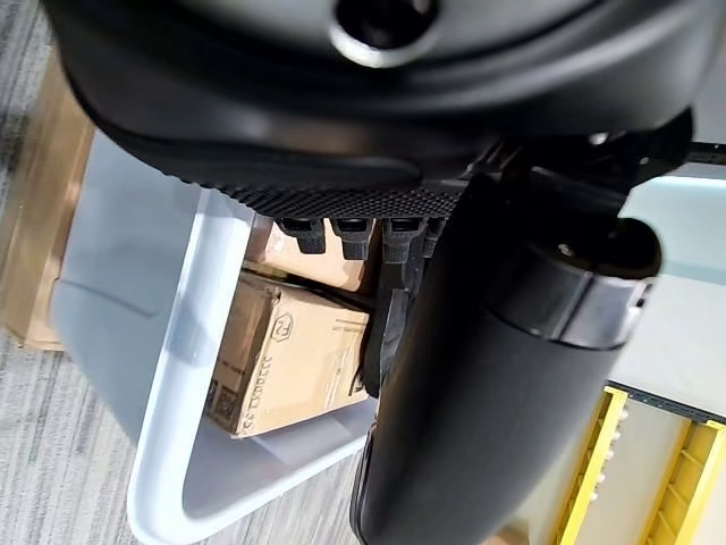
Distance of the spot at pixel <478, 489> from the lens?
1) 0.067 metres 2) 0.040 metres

1

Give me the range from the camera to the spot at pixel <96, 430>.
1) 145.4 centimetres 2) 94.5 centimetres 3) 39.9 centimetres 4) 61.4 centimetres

4

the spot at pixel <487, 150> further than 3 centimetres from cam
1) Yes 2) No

1

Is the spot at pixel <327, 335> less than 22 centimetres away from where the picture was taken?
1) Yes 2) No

2

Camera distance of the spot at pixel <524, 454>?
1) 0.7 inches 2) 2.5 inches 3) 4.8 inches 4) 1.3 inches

2

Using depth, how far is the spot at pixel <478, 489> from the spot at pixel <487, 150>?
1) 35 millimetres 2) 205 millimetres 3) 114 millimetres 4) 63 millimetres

4

